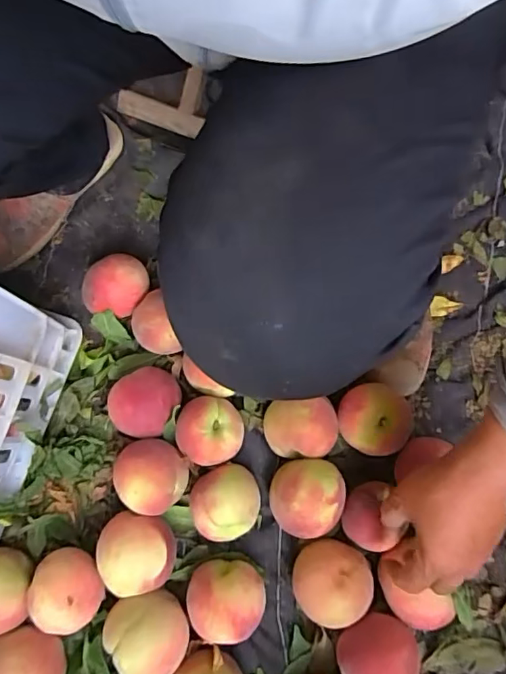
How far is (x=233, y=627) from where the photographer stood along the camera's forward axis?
48.1 centimetres

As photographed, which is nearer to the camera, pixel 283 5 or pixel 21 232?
pixel 283 5

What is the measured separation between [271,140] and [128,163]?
51.1 cm

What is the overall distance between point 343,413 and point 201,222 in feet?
1.227

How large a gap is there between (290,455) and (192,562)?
150 millimetres

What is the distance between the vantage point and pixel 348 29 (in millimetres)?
180

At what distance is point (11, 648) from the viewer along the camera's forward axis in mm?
485

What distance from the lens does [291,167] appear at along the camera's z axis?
0.204m

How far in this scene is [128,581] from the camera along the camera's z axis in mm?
495

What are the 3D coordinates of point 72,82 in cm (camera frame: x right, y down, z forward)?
(-11.8, -16.6, 31.1)

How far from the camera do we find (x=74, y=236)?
2.105 ft

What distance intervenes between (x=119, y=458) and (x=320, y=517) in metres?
0.211

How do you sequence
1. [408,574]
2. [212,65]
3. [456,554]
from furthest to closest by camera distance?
[408,574], [456,554], [212,65]

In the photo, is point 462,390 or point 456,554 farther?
point 462,390

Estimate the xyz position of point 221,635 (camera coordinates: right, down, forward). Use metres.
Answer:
(-0.030, 0.268, 0.485)

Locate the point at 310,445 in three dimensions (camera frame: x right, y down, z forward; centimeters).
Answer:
(5.5, 10.4, 51.1)

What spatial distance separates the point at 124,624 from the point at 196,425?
19.0 centimetres

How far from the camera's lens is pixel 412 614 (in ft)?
1.611

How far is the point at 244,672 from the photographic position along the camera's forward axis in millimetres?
519

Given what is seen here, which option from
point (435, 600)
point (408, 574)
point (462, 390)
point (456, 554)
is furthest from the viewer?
point (462, 390)

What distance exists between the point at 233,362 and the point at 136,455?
1.141ft

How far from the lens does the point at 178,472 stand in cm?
52.3

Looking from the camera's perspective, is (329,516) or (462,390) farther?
(462,390)
